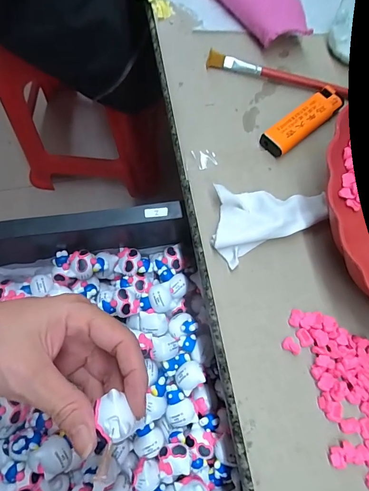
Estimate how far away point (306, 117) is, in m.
0.28
